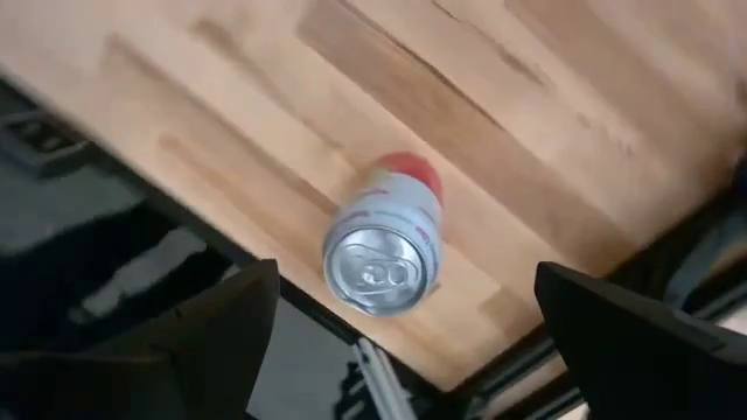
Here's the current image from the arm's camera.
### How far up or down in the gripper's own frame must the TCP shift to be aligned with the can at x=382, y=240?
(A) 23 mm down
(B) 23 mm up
(A)

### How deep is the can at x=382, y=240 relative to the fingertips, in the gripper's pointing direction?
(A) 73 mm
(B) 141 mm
(A)

